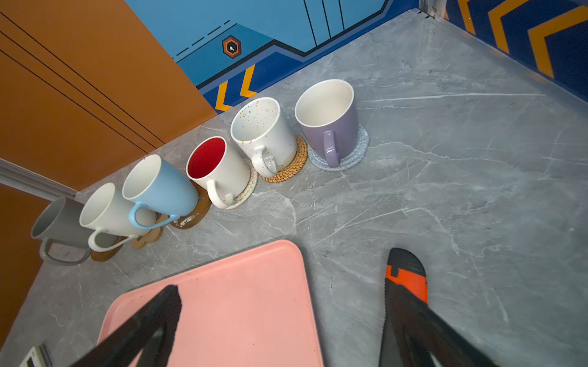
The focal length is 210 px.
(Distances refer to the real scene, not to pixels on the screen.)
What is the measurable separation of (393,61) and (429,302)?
39.3cm

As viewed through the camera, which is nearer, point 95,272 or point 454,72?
point 454,72

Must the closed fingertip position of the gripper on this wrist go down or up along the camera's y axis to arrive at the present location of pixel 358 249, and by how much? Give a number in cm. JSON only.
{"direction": "down", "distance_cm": 3.7}

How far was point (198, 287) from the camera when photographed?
0.332m

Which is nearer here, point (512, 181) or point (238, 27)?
point (512, 181)

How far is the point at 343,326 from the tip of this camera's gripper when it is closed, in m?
0.190

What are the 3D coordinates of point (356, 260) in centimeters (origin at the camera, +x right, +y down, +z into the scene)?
(8.9, 9.9, 26.3)

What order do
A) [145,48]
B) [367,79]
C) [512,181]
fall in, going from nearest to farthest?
[512,181] < [367,79] < [145,48]

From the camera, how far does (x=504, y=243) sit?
21.6cm

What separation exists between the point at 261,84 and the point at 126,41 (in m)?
0.308

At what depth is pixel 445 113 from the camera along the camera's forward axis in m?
0.312

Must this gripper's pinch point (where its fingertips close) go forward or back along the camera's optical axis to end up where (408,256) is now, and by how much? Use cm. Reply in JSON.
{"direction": "forward", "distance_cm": 13.0}

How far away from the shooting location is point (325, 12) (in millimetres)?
472

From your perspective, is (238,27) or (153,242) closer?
(153,242)

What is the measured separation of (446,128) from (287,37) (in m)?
0.393

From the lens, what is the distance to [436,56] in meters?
0.372

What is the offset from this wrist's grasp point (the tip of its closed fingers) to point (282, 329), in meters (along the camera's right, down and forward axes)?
(-0.004, 0.126, 0.161)

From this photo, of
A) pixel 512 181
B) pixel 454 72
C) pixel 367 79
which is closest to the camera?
pixel 512 181

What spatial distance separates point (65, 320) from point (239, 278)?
1.372 feet

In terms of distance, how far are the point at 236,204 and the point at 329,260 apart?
194mm

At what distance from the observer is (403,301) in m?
0.083

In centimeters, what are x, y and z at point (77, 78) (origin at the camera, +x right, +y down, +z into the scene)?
(-48.6, -21.6, 47.8)

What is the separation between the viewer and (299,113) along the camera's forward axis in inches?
12.27

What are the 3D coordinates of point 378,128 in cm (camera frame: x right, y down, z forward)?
(15.4, -7.7, 34.6)

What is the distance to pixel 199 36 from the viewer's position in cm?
46.3

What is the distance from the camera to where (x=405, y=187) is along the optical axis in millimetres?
283

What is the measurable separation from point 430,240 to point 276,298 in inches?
8.01
